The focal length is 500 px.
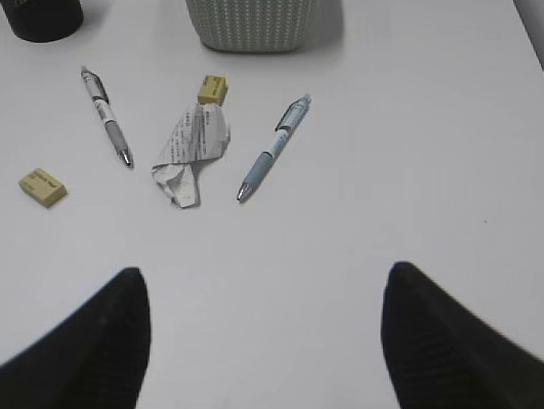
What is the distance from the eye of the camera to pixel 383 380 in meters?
0.33

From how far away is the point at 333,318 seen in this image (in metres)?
0.35

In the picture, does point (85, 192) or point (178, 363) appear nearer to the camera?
point (178, 363)

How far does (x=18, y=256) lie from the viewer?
382 millimetres

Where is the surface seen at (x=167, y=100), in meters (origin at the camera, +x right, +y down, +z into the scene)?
(-0.102, -0.101, 0.489)

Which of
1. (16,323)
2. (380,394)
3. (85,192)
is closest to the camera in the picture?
(380,394)

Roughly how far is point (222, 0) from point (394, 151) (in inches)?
8.50

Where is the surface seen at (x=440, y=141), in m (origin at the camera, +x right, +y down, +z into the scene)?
(0.154, -0.057, 0.460)

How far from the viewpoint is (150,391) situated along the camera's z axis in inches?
12.77

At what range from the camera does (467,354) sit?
0.08 metres

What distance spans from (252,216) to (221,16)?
215 millimetres

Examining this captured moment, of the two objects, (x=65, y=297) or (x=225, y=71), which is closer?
(x=65, y=297)

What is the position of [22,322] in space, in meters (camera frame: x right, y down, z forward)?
(-0.172, 0.081, 0.351)

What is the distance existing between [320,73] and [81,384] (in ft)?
1.55

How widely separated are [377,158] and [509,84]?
17.9 centimetres

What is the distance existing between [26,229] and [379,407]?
0.958ft

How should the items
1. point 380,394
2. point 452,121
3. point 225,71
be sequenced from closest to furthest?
point 380,394
point 452,121
point 225,71

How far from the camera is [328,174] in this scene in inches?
17.12

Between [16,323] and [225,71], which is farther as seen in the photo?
[225,71]

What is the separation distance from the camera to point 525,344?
346mm

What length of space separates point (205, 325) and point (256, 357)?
0.04 metres

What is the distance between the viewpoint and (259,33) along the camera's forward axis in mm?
508

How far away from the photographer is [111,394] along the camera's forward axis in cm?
9.5
